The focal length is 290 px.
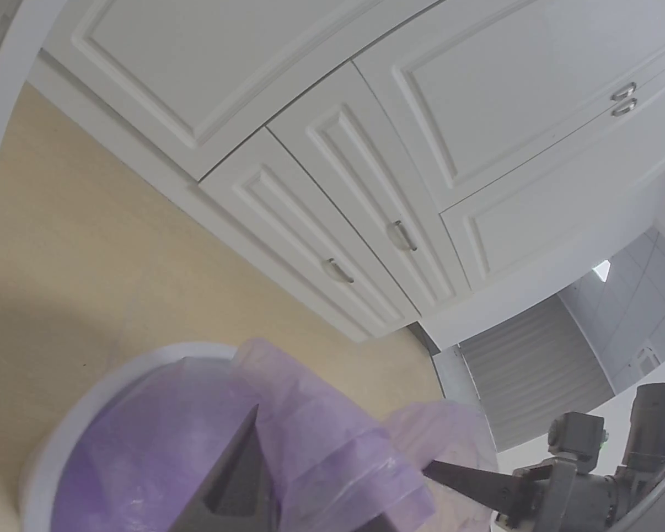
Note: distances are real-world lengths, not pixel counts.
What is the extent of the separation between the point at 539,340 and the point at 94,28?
22.640 feet

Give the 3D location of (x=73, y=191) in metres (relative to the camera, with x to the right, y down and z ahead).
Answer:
(-0.404, -0.120, 0.328)

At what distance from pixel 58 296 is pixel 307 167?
18.03 inches

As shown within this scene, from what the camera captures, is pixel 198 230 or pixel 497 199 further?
pixel 497 199

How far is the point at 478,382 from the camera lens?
5.42 metres

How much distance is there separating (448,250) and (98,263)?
775 millimetres

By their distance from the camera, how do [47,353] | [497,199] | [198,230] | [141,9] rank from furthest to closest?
[497,199], [198,230], [141,9], [47,353]

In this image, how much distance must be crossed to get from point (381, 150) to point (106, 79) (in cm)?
50.9

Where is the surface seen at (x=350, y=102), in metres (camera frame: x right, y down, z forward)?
(0.038, -0.276, 0.448)

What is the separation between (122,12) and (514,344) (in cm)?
688.5

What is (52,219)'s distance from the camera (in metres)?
0.28

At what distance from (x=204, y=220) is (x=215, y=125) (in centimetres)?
22.4

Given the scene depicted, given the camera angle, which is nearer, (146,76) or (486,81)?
(146,76)

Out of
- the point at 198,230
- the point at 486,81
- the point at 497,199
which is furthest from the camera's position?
the point at 497,199

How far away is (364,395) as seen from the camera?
0.92 metres

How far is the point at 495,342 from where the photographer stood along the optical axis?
5572 millimetres

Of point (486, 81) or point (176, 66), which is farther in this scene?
point (486, 81)

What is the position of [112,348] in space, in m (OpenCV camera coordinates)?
(-0.283, 0.113, 0.298)

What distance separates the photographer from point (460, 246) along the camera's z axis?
75.0 cm

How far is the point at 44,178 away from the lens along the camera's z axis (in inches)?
11.24

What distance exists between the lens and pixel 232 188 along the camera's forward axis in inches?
20.82

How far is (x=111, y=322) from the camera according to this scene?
0.31 metres

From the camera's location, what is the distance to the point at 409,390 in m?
1.43
